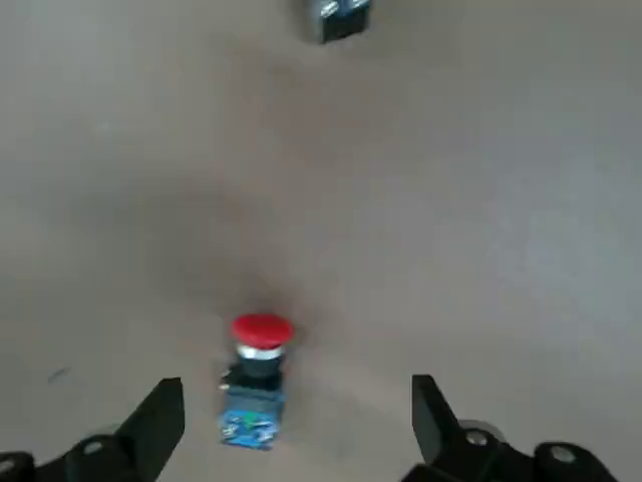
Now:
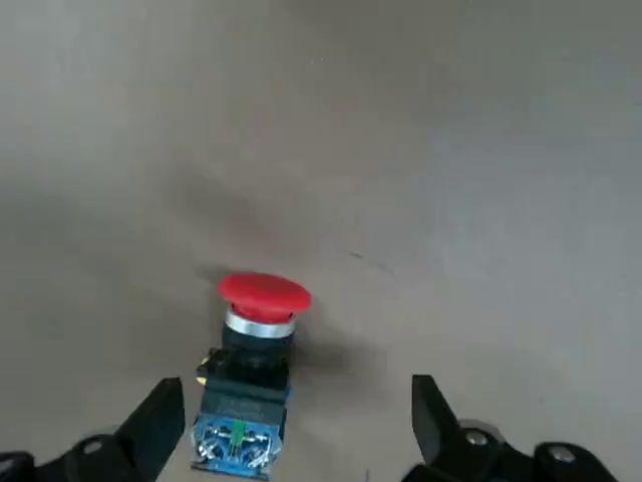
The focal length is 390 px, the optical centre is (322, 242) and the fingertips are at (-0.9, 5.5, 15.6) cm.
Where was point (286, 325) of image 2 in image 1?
[277, 350]
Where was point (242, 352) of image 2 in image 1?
[248, 368]
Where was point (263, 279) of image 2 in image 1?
[259, 320]
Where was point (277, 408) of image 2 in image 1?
[274, 403]
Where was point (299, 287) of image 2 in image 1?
[285, 322]
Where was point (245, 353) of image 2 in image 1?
[250, 369]
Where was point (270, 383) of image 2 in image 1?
[268, 387]
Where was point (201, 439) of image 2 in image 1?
[224, 425]
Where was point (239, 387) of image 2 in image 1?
[248, 391]
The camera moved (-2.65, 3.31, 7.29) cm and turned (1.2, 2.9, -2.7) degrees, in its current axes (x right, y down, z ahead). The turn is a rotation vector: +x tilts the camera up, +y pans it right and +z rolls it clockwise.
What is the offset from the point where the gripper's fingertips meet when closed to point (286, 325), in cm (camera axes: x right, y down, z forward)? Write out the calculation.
Match in image 1: (277, 350)
Lens distortion: small
Without the rotation = (277, 350) rotated by (-1.2, -2.9, 2.7) degrees = (251, 357)
Parallax in x = 251 - 286 = -35 px
Pixels from centre = 251 - 322 = -71 px
Depth = (focal length · move right - pixels from centre · move ahead) / parallax = (390 · (-2.65) - (-71) · 7.29) / (-35) = (-1033.5 - (-517.59)) / (-35) = -515.91 / (-35) = 14.7 cm
Right of the camera = (x - centre x) · depth / focal length = (286 - 322) · 14.7 / 390 = -1.4 cm
Down from the camera = (y - centre y) · depth / focal length = (325 - 242) · 14.7 / 390 = 3.1 cm
Offset = (right, down, depth) - fingertips = (-1.4, 3.1, 14.7) - (-0.9, 5.5, 15.6) = (-0.5, -2.4, -0.9) cm
Between the fingers? no
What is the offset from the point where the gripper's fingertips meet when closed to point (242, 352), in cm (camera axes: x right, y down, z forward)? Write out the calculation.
Match in image 1: (248, 368)
Lens distortion: small
Without the rotation = (248, 368) rotated by (-1.2, -2.9, 2.7) degrees = (221, 374)
Parallax in y = 374 - 352 = 22 px
Pixels from centre = 374 - 242 = 132 px
Depth = (focal length · move down - pixels from centre · move ahead) / parallax = (390 · 3.31 - 132 · 7.29) / 22 = (1290.9 - 962.28) / 22 = 328.62 / 22 = 14.9 cm
Right of the camera = (x - centre x) · depth / focal length = (242 - 322) · 14.9 / 390 = -3.1 cm
Down from the camera = (y - centre y) · depth / focal length = (352 - 242) · 14.9 / 390 = 4.2 cm
Offset = (right, down, depth) - fingertips = (-3.1, 4.2, 14.9) - (-0.9, 5.5, 15.6) = (-2.2, -1.3, -0.7) cm
Between the fingers? maybe
